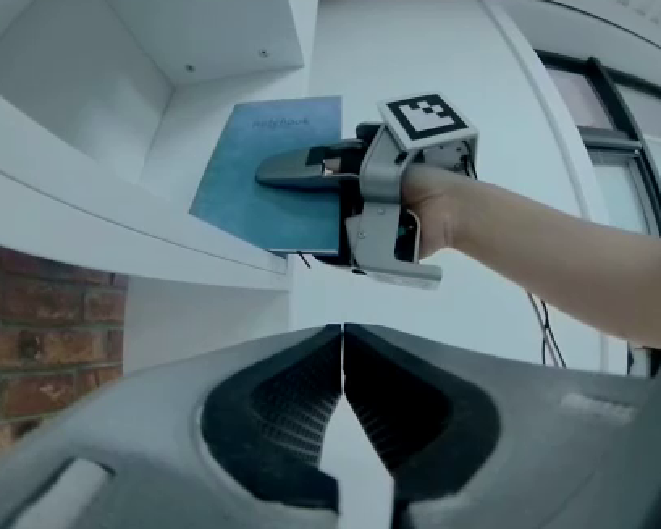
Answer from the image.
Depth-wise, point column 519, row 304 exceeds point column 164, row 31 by 314 mm.
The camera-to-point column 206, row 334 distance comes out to 280 mm.
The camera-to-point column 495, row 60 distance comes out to 605 mm.
